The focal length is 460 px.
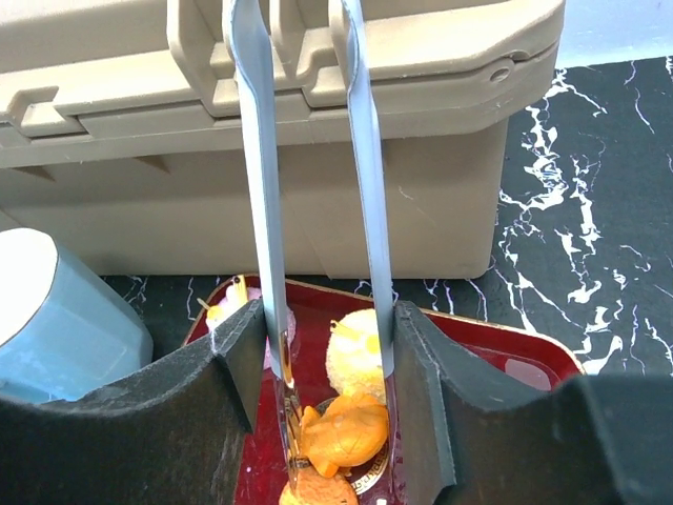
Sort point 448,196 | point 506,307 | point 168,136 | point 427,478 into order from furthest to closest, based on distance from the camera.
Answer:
point 506,307, point 448,196, point 168,136, point 427,478

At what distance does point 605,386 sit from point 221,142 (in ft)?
0.564

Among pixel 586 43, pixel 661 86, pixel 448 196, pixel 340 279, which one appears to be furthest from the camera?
pixel 586 43

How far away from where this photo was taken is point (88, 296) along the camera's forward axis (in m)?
0.255

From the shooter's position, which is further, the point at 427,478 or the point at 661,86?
the point at 661,86

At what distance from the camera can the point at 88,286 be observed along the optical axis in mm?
257

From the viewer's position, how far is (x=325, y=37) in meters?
0.153

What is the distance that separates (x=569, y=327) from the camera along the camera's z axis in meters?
0.265

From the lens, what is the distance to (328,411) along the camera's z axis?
0.852ft

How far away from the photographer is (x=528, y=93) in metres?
0.155

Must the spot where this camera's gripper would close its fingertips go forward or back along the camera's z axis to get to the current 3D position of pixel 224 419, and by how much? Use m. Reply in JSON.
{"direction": "back", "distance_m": 0.052}

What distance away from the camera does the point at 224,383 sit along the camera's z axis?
0.321ft

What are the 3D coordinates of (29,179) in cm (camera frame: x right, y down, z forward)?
(-17.4, -4.1, 26.4)

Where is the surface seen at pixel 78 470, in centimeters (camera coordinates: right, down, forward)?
(-2.9, 2.5, 5.2)

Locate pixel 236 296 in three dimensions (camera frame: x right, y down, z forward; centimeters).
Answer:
(-6.3, 2.7, 28.8)

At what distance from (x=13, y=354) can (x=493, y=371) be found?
23.1 centimetres

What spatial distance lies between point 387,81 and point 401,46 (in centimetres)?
1.1

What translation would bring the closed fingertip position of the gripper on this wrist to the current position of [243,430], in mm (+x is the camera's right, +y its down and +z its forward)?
(-21, 25, -35)

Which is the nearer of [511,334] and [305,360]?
[511,334]

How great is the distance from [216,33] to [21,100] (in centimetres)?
9.3

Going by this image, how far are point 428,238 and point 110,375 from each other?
0.206 metres

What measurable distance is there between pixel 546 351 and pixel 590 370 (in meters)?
0.028

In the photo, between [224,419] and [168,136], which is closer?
[224,419]

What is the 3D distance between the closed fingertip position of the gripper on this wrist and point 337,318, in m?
0.155

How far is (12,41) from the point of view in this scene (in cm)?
18.3

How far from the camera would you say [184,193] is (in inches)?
9.99

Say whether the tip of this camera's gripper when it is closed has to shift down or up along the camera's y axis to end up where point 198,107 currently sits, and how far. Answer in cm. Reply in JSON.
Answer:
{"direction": "up", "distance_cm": 7.2}
